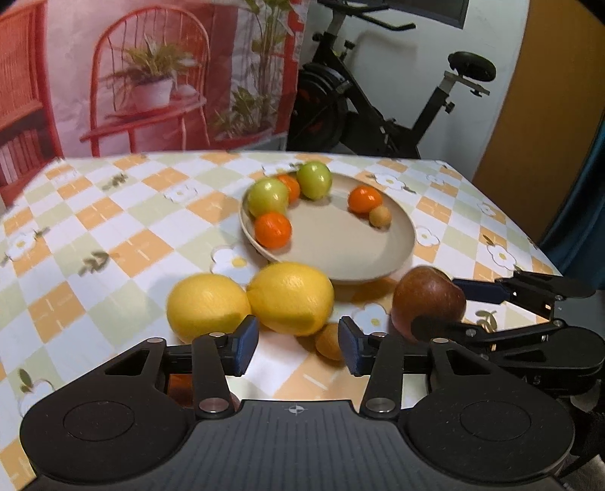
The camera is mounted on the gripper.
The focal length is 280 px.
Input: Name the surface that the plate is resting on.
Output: A table with a checked cloth
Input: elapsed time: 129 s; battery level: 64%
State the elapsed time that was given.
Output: 129 s
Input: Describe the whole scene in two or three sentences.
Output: Assorted fruit sits on a table with a checked, flower-patterned covering, some of it on a round, pale plate and some loose nearby. Black gripper parts reach in from the bottom and right, with one on the right by a reddish-brown round fruit. Behind the table are an exercise bike and a backdrop picturing a red chair and potted plants.
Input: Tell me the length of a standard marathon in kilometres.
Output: About 42.2 kilometres
Input: What's the depth of the exercise bike @ (x=360, y=101) in this frame? Use a full sentence.
Output: In camera coordinates, the exercise bike @ (x=360, y=101) has a depth of 112.1 cm.
Input: Please compare the surface at (x=292, y=60) and the small brown fruit @ (x=329, y=342) and say which is nearer to the camera. Use a full sentence.
Output: In the comparison between the surface at (x=292, y=60) and the small brown fruit @ (x=329, y=342), the closer to the camera is the small brown fruit @ (x=329, y=342).
